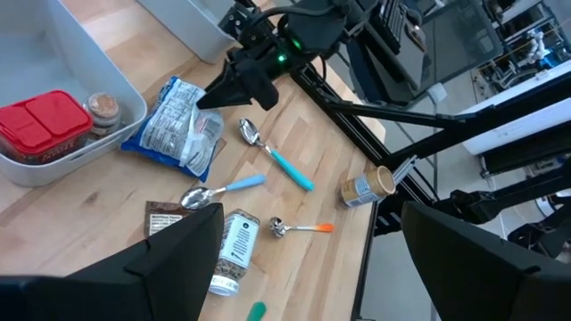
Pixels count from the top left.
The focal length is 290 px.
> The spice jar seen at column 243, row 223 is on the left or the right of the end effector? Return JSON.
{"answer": "left"}
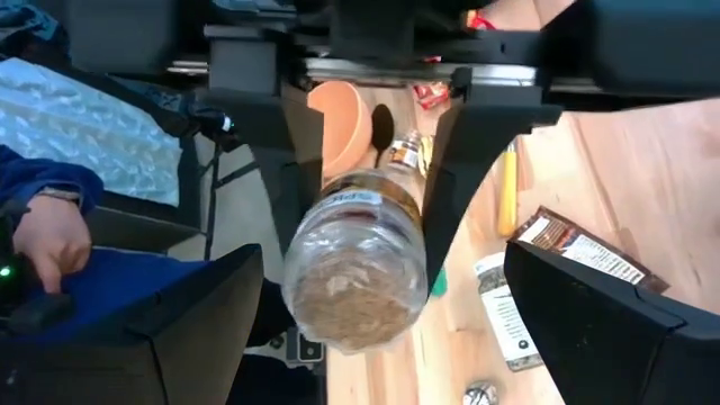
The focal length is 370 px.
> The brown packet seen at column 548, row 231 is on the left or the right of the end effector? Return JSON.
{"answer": "right"}
